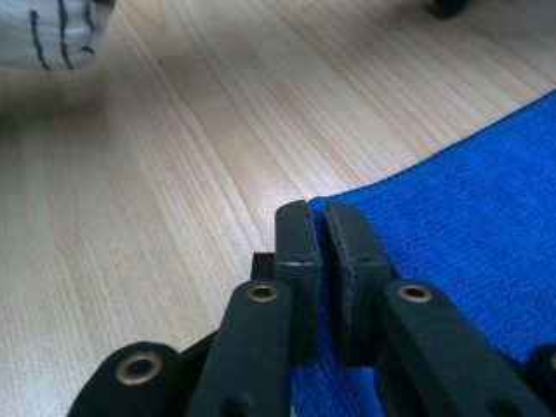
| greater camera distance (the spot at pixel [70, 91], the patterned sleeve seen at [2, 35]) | spot at pixel [70, 91] |
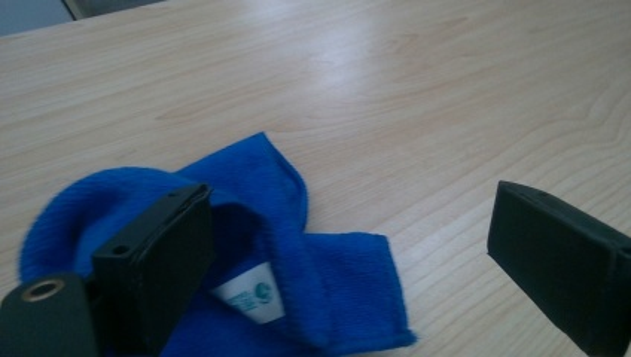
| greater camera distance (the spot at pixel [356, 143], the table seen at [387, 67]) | table seen at [387, 67] |
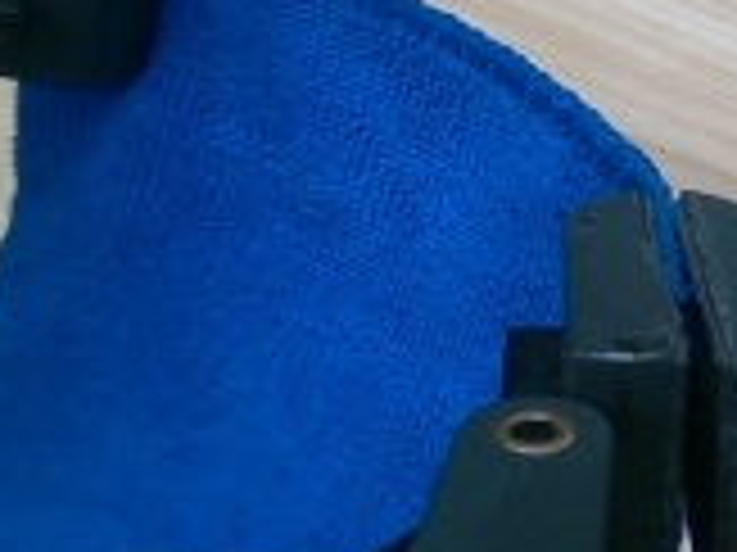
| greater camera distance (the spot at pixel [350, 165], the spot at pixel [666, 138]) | spot at pixel [666, 138] |
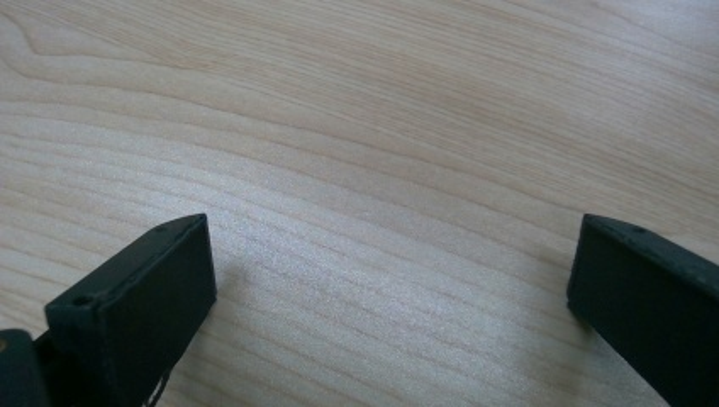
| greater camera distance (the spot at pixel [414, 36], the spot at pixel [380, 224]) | spot at pixel [414, 36] |
